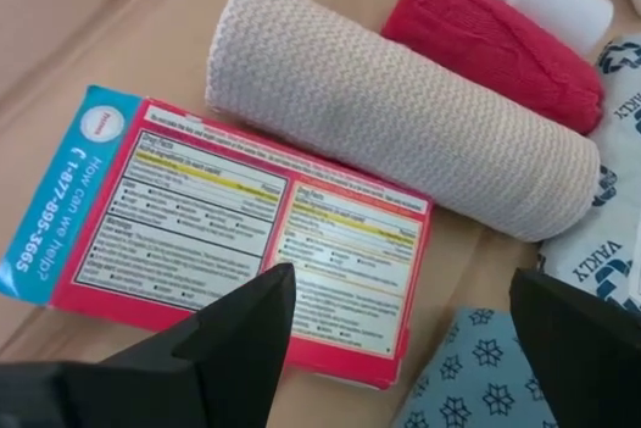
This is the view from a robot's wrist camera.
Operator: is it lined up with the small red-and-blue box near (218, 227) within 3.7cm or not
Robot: No
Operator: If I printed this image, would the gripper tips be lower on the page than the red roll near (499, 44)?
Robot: Yes
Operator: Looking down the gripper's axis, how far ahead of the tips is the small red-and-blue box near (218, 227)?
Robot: 3.2cm
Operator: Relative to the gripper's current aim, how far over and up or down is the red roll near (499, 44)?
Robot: Right 5.1cm / up 6.6cm
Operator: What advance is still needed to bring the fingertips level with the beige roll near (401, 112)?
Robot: 5.0cm
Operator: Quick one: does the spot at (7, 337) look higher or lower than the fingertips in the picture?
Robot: Lower
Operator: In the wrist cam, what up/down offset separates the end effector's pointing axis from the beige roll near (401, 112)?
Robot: Up 4.0cm
